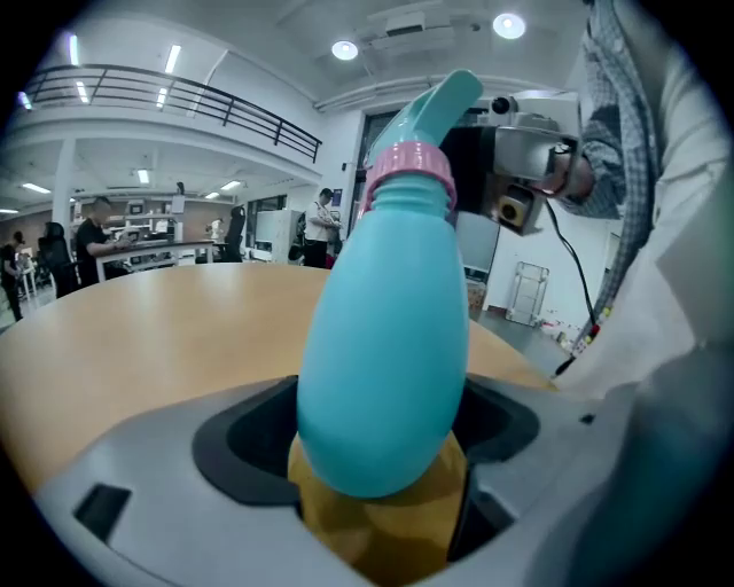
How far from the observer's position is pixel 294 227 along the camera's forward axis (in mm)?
2886

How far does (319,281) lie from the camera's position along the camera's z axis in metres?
0.496

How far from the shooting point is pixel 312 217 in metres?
1.811

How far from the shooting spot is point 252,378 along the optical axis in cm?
12.8

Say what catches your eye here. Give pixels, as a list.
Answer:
- pink collar [407,157]
- bottle [391,344]
